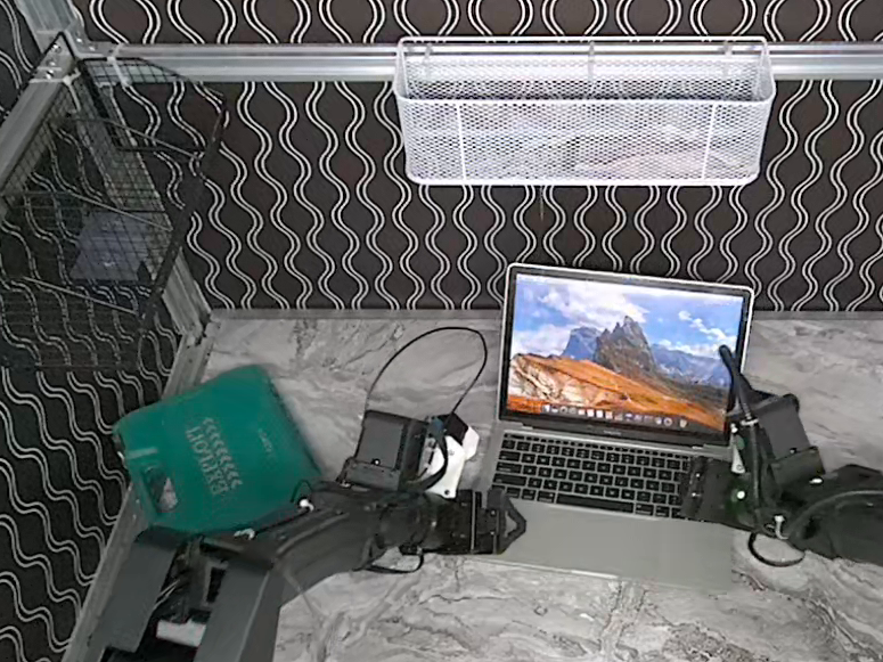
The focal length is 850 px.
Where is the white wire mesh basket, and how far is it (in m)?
(469, 113), 1.048 m
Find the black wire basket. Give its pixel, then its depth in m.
(83, 218), 0.998 m
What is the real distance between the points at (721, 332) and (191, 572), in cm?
69.7
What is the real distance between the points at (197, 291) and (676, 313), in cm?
69.6
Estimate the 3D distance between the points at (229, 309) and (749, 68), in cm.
80.2
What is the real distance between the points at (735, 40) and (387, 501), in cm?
64.7
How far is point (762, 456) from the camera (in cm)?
77.9
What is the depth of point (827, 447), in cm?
109.0
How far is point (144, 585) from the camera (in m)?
0.505
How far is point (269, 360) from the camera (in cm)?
119.4
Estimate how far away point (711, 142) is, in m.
0.898
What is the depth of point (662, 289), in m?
1.040
